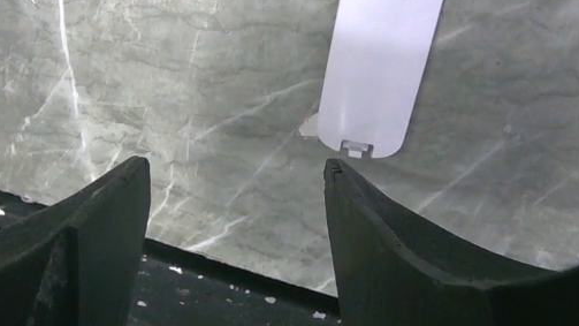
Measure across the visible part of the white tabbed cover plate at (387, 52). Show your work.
Physical size ≈ 2.8 cm
Edge pixels: (332, 40), (426, 61)
Size in pixels = √((426 - 332)² + (61 - 40)²) = 96 px
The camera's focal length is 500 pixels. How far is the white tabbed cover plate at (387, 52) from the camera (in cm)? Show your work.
Depth = focal length × physical size / size in pixels = 500 × 2.8 / 96 = 14.6 cm
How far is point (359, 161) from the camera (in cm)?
16.8
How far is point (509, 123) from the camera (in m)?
0.151
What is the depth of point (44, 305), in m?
0.075
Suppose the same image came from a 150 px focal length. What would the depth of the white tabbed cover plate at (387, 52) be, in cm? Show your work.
Depth = focal length × physical size / size in pixels = 150 × 2.8 / 96 = 4.4 cm
